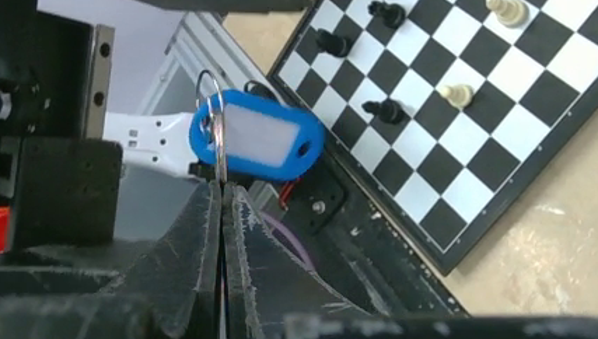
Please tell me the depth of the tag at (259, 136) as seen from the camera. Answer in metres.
0.633 metres
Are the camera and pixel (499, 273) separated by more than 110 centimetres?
No
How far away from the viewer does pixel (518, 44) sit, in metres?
0.536 metres
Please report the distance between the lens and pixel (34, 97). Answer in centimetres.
21.6 centimetres
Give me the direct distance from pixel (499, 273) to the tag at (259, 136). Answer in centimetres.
25.8 centimetres
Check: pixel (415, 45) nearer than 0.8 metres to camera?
Yes
